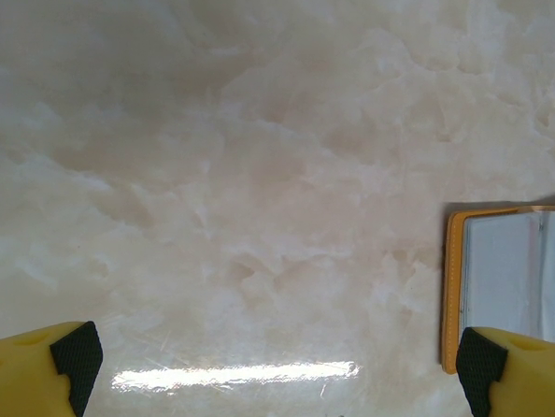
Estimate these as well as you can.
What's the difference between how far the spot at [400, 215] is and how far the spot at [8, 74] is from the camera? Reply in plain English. Estimated 6.9cm.
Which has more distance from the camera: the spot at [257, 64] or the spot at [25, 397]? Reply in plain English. the spot at [257, 64]
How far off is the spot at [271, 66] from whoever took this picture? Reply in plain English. Roughly 18.4cm.
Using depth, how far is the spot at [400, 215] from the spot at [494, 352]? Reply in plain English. My estimate is 14.3cm.
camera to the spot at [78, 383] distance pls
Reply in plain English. Roughly 8.5cm from the viewpoint.
